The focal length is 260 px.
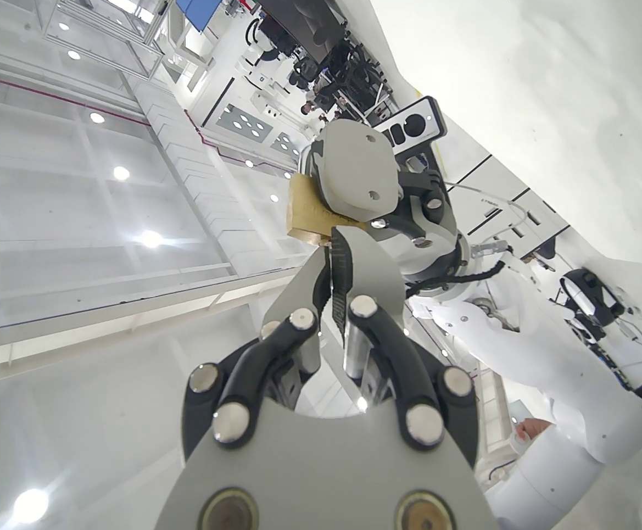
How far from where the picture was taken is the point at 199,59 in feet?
13.383

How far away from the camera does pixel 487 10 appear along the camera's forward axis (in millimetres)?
215

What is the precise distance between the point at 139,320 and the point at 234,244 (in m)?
1.675

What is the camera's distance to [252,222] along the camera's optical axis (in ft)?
15.001

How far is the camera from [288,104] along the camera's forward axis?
4.978m

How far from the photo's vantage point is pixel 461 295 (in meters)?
0.242

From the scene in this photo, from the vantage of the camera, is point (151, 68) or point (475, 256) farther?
point (151, 68)

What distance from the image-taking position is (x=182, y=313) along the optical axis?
2.937m

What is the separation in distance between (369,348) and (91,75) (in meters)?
5.965

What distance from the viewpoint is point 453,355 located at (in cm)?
565.6

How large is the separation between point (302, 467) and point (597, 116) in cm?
35.3

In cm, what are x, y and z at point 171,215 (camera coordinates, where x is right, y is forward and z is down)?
(-217.7, 369.9, -72.9)

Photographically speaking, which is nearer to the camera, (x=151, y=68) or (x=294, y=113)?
(x=151, y=68)

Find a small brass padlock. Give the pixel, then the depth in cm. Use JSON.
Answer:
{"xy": [303, 210], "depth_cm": 12.3}

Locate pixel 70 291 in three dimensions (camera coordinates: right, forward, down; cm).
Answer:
(-249.3, 245.5, 27.2)

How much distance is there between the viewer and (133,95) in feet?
13.361

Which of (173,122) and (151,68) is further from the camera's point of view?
(173,122)

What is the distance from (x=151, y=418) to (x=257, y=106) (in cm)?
517.4
